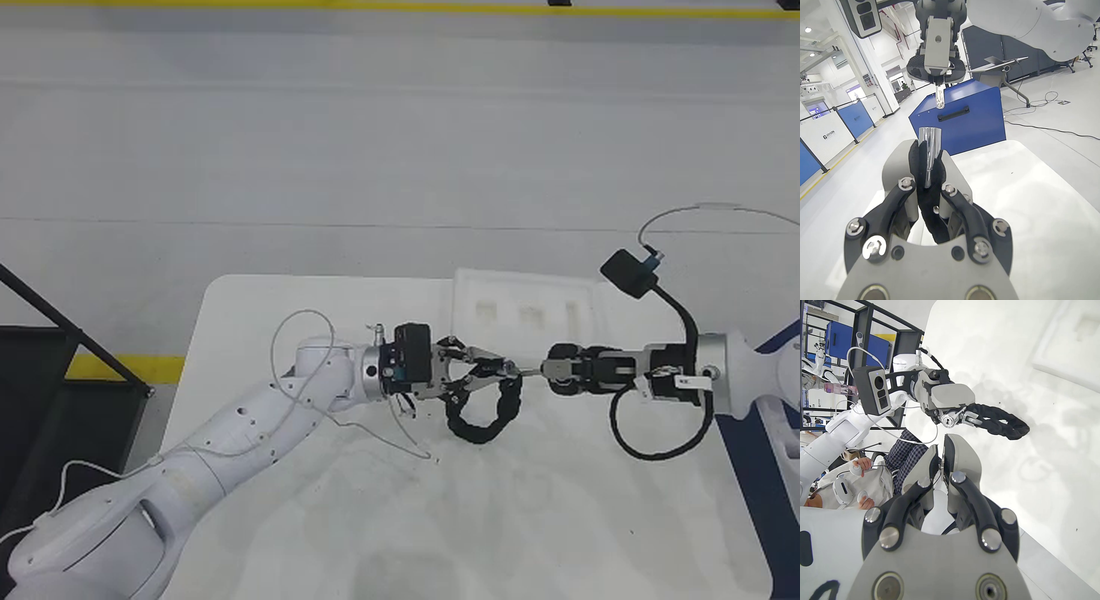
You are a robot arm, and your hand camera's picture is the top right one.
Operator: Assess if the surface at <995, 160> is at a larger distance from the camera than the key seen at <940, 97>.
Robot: yes
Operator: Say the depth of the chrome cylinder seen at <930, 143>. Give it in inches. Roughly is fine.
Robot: 5 inches
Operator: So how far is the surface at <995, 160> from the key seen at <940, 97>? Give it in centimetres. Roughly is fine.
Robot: 45 centimetres
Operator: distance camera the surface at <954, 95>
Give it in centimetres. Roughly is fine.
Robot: 77 centimetres
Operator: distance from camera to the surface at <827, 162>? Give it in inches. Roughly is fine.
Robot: 114 inches
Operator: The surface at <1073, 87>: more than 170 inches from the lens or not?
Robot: no
